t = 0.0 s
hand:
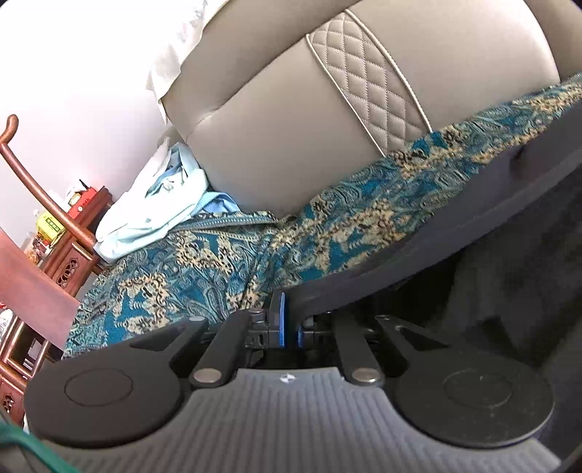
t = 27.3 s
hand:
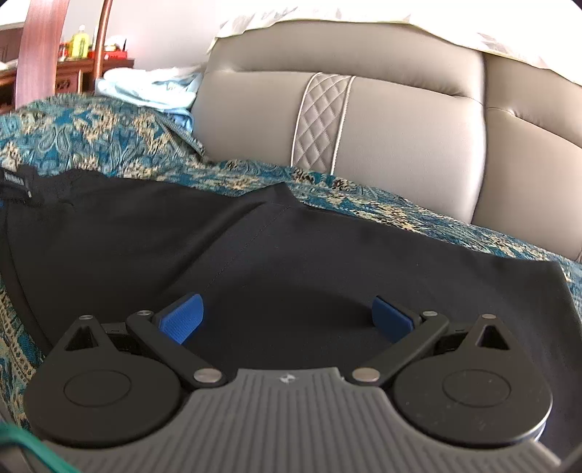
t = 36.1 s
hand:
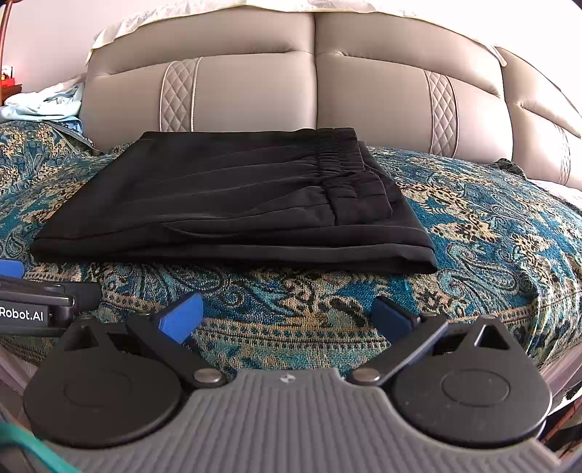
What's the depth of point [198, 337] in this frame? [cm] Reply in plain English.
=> It's about 13.3 centimeters away.
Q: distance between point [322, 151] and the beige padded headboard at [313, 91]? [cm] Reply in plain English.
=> About 42.0 centimeters, straight-line.
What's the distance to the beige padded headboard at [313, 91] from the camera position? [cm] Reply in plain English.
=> 59.5 centimeters or so.
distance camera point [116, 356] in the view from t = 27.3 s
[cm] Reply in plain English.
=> About 5.6 centimeters.
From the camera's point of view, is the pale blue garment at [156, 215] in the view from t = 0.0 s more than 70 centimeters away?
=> nope
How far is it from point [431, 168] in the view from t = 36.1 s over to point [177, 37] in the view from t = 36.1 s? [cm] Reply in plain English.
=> Roughly 68.9 centimeters in a straight line.
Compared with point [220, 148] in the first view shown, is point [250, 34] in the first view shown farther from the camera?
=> nope
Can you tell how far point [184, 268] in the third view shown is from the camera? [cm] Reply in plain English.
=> Looks like 17.1 centimeters.
